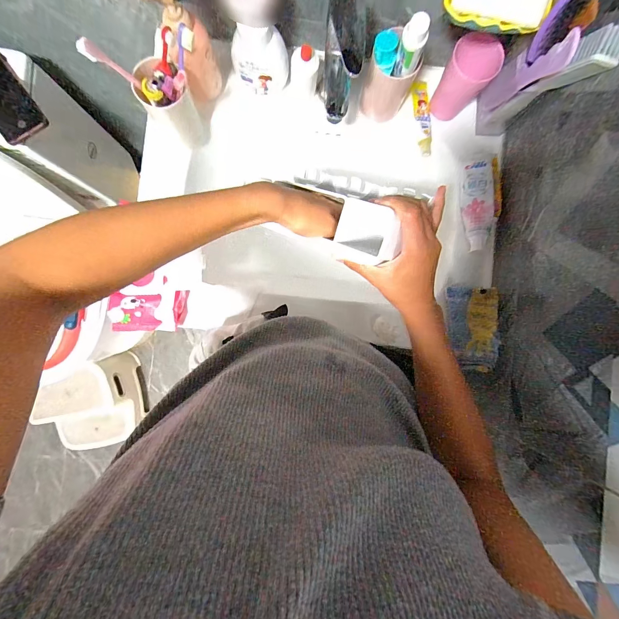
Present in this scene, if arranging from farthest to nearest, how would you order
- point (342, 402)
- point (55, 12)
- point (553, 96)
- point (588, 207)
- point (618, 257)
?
point (55, 12) > point (553, 96) > point (588, 207) > point (618, 257) > point (342, 402)

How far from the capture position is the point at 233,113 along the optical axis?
1.731 ft

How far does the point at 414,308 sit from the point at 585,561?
0.31 metres

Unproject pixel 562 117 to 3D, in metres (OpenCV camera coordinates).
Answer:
(0.333, -0.252, 0.416)

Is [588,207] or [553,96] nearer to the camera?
[588,207]

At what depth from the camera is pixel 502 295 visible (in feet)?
1.63

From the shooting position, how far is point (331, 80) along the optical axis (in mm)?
430

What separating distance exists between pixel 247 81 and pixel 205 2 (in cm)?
10.9

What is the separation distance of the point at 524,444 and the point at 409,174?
453 millimetres

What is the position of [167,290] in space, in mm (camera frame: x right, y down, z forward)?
(-215, -29, 478)

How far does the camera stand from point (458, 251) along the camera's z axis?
1.713 ft

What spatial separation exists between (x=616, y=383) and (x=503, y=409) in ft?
0.53

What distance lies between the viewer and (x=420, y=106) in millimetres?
529

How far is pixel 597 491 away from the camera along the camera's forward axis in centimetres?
32.3

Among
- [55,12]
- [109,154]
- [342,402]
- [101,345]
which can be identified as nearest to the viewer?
[342,402]

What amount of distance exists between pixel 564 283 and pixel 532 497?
0.881 ft

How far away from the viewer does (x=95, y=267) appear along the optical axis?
9.02 inches

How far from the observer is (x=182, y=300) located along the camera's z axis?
50.3cm

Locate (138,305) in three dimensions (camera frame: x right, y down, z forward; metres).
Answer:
(-0.251, -0.006, 0.464)

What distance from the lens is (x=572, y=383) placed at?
1.195 ft

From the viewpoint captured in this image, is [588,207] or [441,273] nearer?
[588,207]

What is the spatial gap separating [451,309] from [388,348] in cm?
12.6
